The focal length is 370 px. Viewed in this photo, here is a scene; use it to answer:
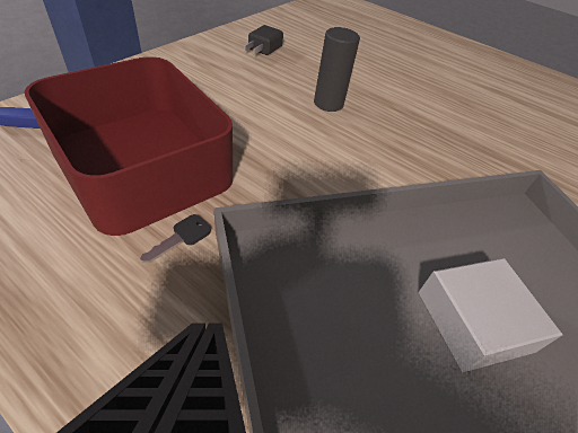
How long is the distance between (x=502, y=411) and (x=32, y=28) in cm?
283.4

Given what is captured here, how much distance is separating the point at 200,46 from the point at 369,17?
10.92 inches

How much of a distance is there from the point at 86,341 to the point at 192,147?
127 millimetres

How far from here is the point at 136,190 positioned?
0.755ft

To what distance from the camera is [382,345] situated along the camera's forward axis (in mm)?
213

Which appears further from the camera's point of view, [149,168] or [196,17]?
[196,17]

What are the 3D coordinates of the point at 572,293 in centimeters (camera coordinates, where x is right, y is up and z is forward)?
(19.3, -5.3, 25.2)

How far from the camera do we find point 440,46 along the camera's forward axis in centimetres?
51.7

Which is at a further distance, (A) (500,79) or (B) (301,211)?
(A) (500,79)

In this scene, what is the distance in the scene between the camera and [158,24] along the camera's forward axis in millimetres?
2398

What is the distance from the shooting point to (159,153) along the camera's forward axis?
303mm

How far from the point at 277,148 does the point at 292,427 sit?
0.726 ft

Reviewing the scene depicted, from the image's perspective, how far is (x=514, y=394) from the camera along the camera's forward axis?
7.98 inches

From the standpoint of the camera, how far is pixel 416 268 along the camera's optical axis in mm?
252

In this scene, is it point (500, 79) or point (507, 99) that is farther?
point (500, 79)

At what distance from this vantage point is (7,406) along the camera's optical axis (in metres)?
0.177

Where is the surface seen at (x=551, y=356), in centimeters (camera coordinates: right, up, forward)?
(15.6, -8.3, 22.0)

